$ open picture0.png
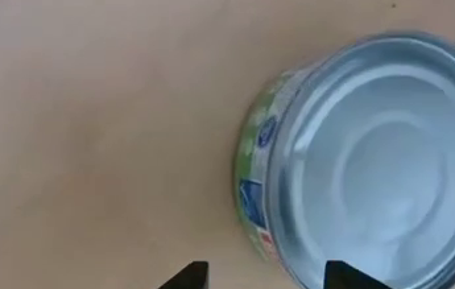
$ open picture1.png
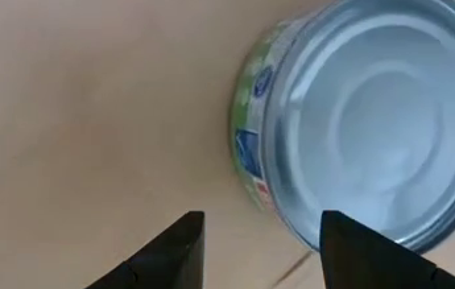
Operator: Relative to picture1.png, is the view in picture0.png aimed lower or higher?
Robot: higher
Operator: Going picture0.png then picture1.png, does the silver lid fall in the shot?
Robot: no
